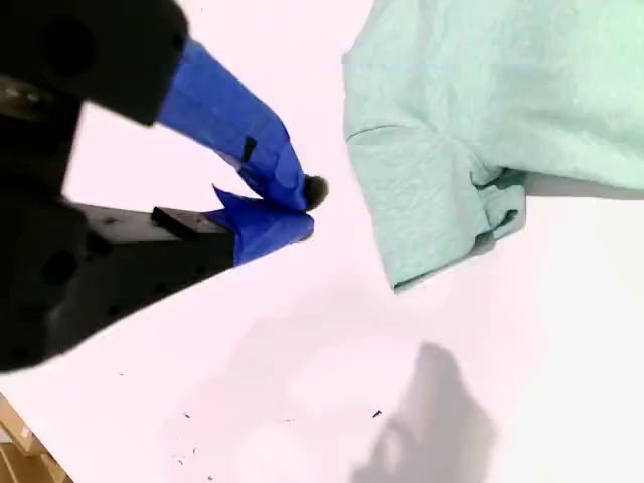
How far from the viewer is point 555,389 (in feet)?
0.455

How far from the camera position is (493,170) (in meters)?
0.162

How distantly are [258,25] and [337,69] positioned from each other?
3.65 inches

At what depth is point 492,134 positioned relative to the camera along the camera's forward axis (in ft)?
0.540

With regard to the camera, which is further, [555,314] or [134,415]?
[134,415]

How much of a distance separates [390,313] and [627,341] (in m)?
0.081

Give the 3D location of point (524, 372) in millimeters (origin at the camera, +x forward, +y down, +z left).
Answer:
(145, 51, -59)

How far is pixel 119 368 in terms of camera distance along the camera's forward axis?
0.306 metres

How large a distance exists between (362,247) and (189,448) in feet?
0.531

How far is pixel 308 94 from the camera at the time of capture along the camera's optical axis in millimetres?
240

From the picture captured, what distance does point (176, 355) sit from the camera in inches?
10.59

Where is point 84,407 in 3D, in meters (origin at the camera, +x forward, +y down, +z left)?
(0.323, 0.140, 0.189)

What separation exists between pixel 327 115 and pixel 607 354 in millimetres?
168

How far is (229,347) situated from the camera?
0.240 m

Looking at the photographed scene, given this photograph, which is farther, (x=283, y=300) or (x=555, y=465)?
(x=283, y=300)

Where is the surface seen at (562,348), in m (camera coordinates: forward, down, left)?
(0.140, 0.040, -0.069)

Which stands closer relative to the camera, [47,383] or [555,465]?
[555,465]

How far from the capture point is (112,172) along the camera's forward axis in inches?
15.21

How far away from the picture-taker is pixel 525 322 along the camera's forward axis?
14.8 centimetres

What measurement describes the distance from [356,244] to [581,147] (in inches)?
3.82

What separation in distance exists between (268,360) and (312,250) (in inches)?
2.59

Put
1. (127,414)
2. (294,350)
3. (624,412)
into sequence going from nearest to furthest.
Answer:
(624,412) → (294,350) → (127,414)

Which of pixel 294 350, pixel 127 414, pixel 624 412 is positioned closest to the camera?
pixel 624 412
